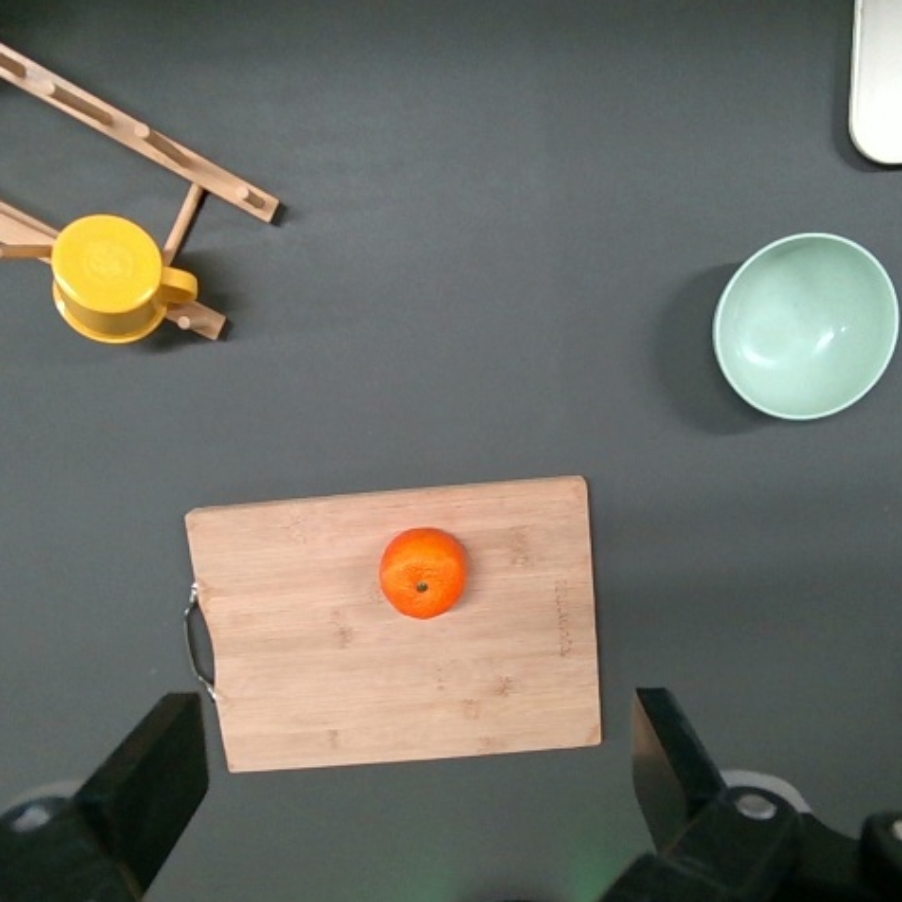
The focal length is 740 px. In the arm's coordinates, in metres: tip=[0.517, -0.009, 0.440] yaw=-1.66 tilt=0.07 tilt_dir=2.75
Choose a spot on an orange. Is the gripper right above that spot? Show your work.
Orange: pixel (421, 571)
Going straight down, the gripper lands at: (467, 453)
Offset right in the picture ≈ -0.035 m
Offset up in the picture ≈ -0.081 m
Picture right, in the arm's axes = (cos(yaw), sin(yaw)) = (cos(-1.66), sin(-1.66)) = (-0.089, -0.996)
Picture up, in the arm's axes = (-sin(yaw), cos(yaw)) = (0.996, -0.089)
Move = offset right × picture right + offset up × picture up = -0.035 × (-0.089, -0.996) + (-0.081) × (0.996, -0.089) = (-0.078, 0.042) m
Target = tip + move = (0.517, -0.009) + (-0.078, 0.042) = (0.439, 0.033) m
Length of the move = √((-0.078)² + 0.042²) = 0.089 m
Lined up (within 0.02 m)? 0.089 ≥ 0.02, so no
